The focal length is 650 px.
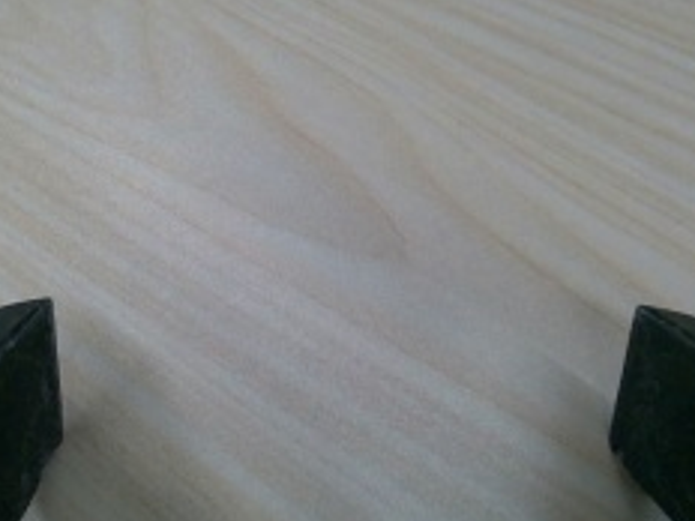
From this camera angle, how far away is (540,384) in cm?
10.7

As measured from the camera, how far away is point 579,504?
0.098 meters

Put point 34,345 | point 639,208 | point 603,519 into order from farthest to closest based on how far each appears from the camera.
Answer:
point 639,208
point 603,519
point 34,345

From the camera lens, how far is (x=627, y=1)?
0.158 metres

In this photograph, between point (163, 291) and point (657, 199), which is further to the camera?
point (657, 199)

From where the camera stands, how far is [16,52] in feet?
0.440

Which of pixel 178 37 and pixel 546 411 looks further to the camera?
pixel 178 37

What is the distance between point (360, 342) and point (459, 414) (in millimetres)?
19

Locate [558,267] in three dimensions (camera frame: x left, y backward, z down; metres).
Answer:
(-0.036, -0.119, 0.001)

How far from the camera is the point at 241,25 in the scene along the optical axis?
144 millimetres

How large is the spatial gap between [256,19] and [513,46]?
5.7cm

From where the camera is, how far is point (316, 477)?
96 mm

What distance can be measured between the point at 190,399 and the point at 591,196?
0.083 m

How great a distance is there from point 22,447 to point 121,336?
3.5cm

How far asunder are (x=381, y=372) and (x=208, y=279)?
3.3 centimetres

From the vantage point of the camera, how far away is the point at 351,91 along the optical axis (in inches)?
5.38

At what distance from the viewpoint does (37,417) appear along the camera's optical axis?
75mm

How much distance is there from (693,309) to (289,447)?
7.3 centimetres

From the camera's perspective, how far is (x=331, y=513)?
94 mm

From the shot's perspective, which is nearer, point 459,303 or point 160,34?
point 459,303

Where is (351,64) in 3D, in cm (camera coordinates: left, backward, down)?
(0.0, -14.1, -4.2)

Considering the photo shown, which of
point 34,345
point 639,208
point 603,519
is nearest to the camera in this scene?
point 34,345

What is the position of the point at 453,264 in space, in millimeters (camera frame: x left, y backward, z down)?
(-18, -118, 1)
